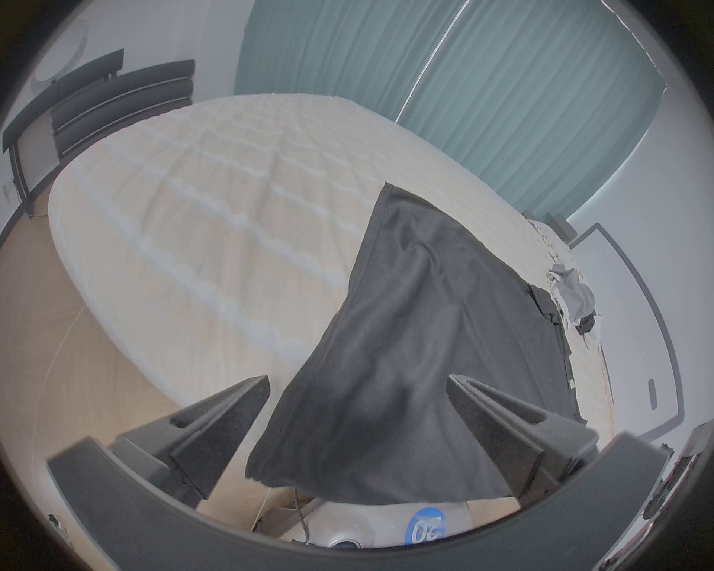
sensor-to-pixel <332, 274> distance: 7 inches
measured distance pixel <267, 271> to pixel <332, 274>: 2 inches
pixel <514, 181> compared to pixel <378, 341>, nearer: Pixel <378, 341>
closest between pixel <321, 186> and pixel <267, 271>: Pixel <267, 271>
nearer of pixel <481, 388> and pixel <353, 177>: Pixel <481, 388>
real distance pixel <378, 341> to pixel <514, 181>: 74 inches
